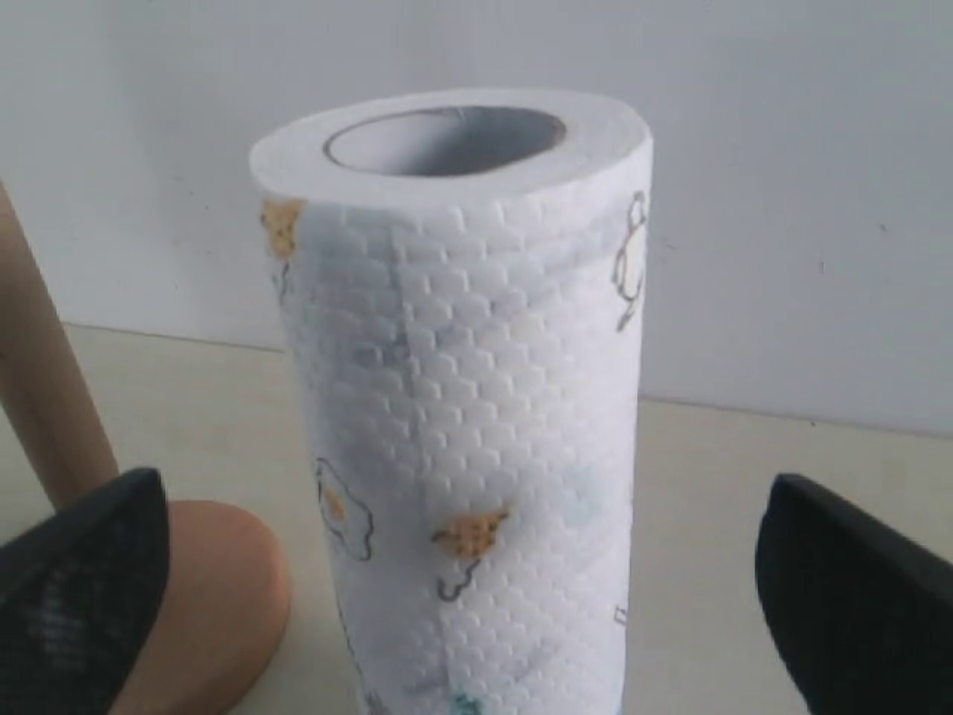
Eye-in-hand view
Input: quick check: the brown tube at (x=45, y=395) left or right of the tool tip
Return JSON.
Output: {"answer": "left"}
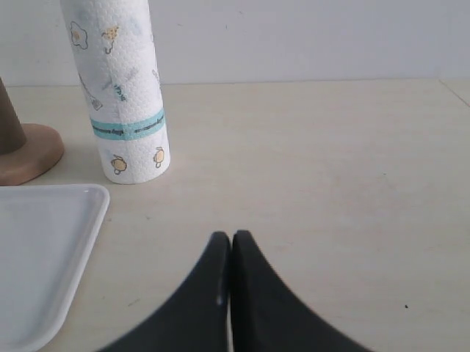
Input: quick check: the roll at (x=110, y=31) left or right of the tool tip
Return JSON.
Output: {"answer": "left"}
